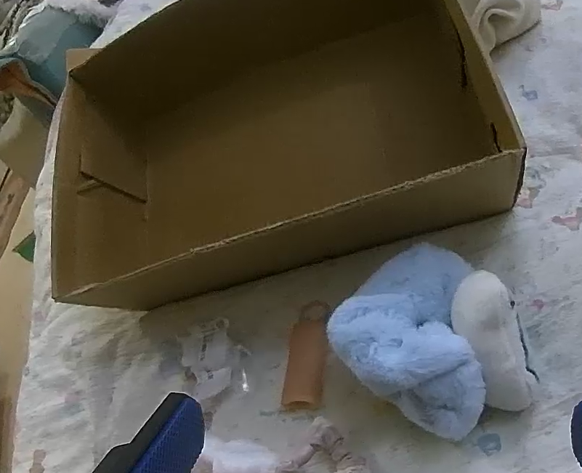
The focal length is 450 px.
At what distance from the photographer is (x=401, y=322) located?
6.90 inches

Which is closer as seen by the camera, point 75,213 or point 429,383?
point 429,383

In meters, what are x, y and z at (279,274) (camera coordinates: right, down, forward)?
(-0.008, 0.024, 0.291)

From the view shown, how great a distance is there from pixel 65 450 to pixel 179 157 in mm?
260

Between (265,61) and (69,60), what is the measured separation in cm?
16.7

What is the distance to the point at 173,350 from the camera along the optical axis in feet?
0.966

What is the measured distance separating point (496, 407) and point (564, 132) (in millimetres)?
191

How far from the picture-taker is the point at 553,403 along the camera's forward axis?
161 millimetres

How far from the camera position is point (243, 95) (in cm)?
35.6

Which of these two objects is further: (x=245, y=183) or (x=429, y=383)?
(x=245, y=183)

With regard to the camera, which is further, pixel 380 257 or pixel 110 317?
pixel 110 317

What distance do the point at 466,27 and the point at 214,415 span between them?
25.8 centimetres

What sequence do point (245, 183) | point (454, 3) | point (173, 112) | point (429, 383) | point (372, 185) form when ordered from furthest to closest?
point (173, 112), point (245, 183), point (372, 185), point (454, 3), point (429, 383)

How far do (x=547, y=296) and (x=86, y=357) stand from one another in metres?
0.323

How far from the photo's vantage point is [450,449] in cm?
17.6

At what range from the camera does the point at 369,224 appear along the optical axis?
22.1 cm

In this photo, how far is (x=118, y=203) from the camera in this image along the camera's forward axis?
0.343m

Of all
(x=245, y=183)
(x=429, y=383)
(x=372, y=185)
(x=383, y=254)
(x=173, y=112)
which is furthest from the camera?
(x=173, y=112)

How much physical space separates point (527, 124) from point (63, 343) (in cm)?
40.9

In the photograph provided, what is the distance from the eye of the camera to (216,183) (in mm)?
345

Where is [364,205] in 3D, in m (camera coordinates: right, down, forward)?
(0.032, -0.014, 0.192)

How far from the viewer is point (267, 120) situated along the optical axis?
34.0 centimetres

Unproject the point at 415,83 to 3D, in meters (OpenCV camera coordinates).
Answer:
(0.083, -0.109, 0.295)
